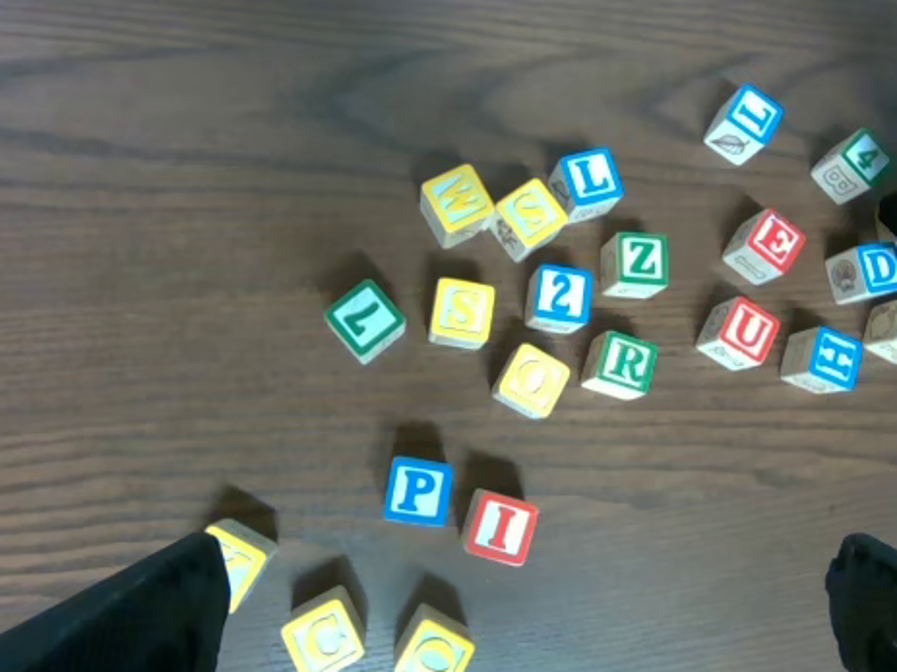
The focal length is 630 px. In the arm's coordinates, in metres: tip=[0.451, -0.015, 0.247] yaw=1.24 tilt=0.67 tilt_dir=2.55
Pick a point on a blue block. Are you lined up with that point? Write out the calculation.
Blue block: at (421, 477)
Where the gripper would land, going straight down: (425, 501)
Offset right in the picture: about -0.003 m
Offset up in the picture: about 0.012 m
Picture right, in the arm's axes = (cos(yaw), sin(yaw)) = (cos(1.24), sin(1.24)) = (0.325, 0.946)
Picture up, in the arm's axes = (-sin(yaw), cos(yaw)) = (-0.946, 0.325)
Move = offset right * picture right + offset up * picture up = -0.003 * (0.325, 0.946) + 0.012 * (-0.946, 0.325) = (-0.012, 0.001) m
Goal = tip + move = (0.451, -0.015) + (-0.012, 0.001) = (0.439, -0.014) m
Length of the move = sqrt((-0.012)^2 + 0.001^2) = 0.012 m
Lined up (within 0.02 m)? 0.012 < 0.02, so yes
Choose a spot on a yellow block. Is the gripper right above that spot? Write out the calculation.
Yellow block: at (320, 636)
Where the gripper would land, going straight down: (425, 501)
Offset right in the picture: about -0.047 m
Offset up in the picture: about -0.061 m
Picture right, in the arm's axes = (cos(yaw), sin(yaw)) = (cos(1.24), sin(1.24)) = (0.325, 0.946)
Picture up, in the arm's axes = (-sin(yaw), cos(yaw)) = (-0.946, 0.325)
Move = offset right * picture right + offset up * picture up = -0.047 * (0.325, 0.946) + (-0.061) * (-0.946, 0.325) = (0.042, -0.064) m
Goal = tip + move = (0.451, -0.015) + (0.042, -0.064) = (0.493, -0.079) m
Length of the move = sqrt(0.042^2 + (-0.064)^2) = 0.077 m
Lined up (within 0.02 m)? 0.077 >= 0.02, so no
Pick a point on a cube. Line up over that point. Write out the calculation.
Cube: at (742, 126)
Where the gripper would land, going straight down: (425, 501)
Offset right in the picture: about 0.181 m
Offset up in the picture: about 0.221 m
Picture right, in the arm's axes = (cos(yaw), sin(yaw)) = (cos(1.24), sin(1.24)) = (0.325, 0.946)
Picture up, in the arm's axes = (-sin(yaw), cos(yaw)) = (-0.946, 0.325)
Move = offset right * picture right + offset up * picture up = 0.181 * (0.325, 0.946) + 0.221 * (-0.946, 0.325) = (-0.150, 0.243) m
Goal = tip + move = (0.451, -0.015) + (-0.150, 0.243) = (0.301, 0.228) m
Length of the move = sqrt((-0.150)^2 + 0.243^2) = 0.286 m
Lined up before the move (within 0.02 m)? 0.286 >= 0.02, so no
